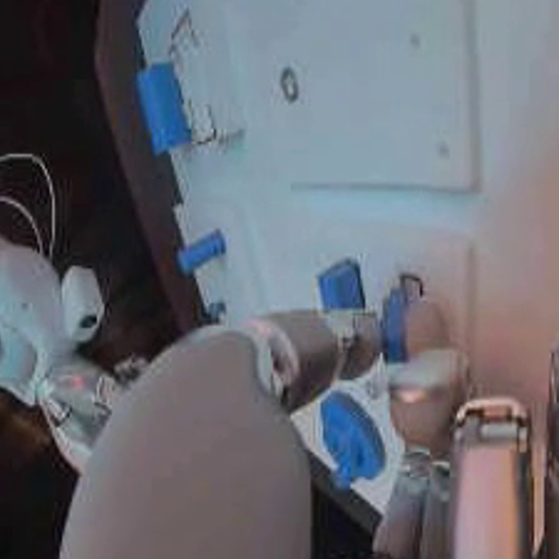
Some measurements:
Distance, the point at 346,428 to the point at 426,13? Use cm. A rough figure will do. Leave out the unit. 21
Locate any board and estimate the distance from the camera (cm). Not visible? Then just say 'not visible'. 500,53, 9 cm
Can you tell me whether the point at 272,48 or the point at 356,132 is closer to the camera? point at 356,132
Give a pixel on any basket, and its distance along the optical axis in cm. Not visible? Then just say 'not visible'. not visible
